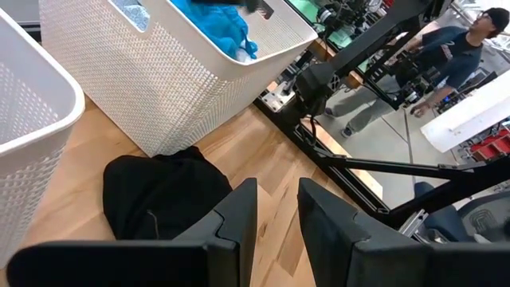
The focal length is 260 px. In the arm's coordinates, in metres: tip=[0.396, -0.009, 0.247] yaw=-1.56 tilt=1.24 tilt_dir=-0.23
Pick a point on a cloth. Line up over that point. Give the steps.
Cloth: at (163, 190)
Where the gripper would land: below the image
Error right in the image ≈ -0.008 m
Error up in the image ≈ 0.137 m
Image right, in the arm's axes = (cos(yaw), sin(yaw)) = (cos(-1.56), sin(-1.56)) = (0.011, -1.000)
Image up, in the arm's axes = (-sin(yaw), cos(yaw)) = (1.000, 0.011)
Move = error right × image right + error up × image up = -0.008 × (0.011, -1.000) + 0.137 × (1.000, 0.011) = (0.137, 0.010) m
Goal = tip + move = (0.396, -0.009) + (0.137, 0.010) = (0.533, 0.001) m
Length of the move = √(0.137² + 0.010²) = 0.137 m
Lined up to begin with (within 0.02 m)? 0.137 ≥ 0.02, so no
